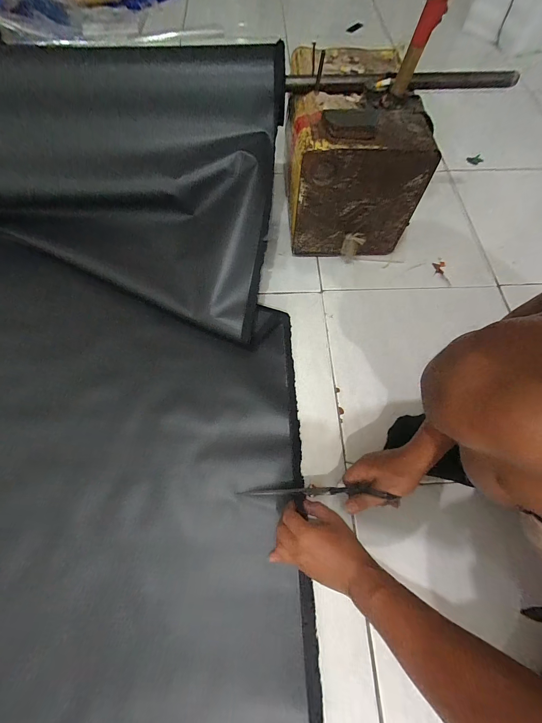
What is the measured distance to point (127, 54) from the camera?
1.794 ft

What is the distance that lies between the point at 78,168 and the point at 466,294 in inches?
32.98

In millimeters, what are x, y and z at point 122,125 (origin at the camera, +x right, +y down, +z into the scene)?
(-279, -442, 571)

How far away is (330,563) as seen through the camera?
37.5cm

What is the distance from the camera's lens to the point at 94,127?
0.57m

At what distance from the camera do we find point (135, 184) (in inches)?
23.43

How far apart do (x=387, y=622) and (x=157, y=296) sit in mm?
600

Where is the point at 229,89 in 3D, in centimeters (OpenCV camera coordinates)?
(-7.8, -51.0, 57.2)

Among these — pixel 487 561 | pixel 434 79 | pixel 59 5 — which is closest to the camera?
pixel 487 561

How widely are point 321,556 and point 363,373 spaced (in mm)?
322

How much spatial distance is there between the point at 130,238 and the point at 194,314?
220 mm

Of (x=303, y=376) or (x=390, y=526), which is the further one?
(x=303, y=376)

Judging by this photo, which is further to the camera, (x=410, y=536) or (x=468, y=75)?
(x=468, y=75)

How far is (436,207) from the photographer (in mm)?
892

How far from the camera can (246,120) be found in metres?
0.57

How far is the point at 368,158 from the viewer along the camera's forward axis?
50.7cm

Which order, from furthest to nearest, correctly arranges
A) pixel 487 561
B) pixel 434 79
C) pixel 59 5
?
pixel 59 5, pixel 434 79, pixel 487 561

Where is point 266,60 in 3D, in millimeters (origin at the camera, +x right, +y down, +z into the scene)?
(-8, -505, 511)

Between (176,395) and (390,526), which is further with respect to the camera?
(176,395)

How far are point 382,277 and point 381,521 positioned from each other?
1.610ft

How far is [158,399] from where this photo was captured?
0.55 meters

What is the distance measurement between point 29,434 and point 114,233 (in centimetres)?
41.3

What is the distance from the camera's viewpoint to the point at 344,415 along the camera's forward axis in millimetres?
551
